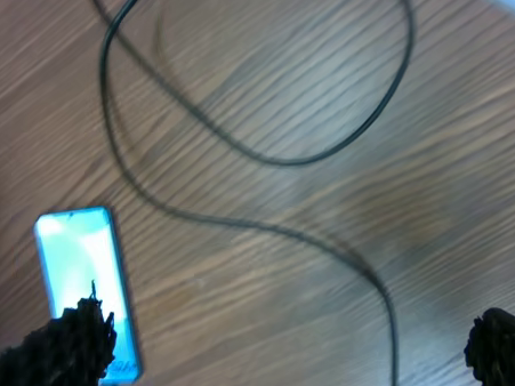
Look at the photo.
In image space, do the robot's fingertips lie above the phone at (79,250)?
No.
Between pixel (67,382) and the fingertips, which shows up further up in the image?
The fingertips are further up in the image.
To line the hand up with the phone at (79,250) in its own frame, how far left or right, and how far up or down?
The gripper should go 0.195 metres left and 0.111 metres down.
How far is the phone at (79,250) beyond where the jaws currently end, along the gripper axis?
Something like 0.199 metres.
